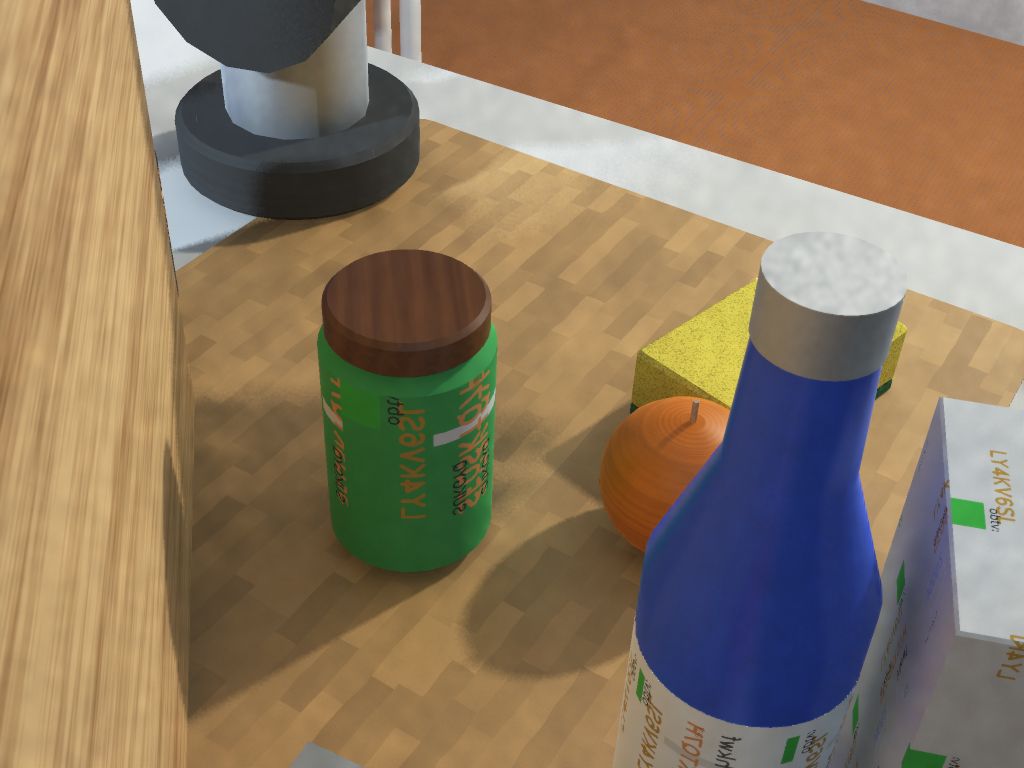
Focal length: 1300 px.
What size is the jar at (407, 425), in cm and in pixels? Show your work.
Real size ≈ 12.3 cm
Endpoints: (407, 249), (407, 571)
Size in the image = 571 - 249 = 322 px
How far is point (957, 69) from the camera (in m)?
2.49
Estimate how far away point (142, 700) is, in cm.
35.2
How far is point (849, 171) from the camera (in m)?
2.18
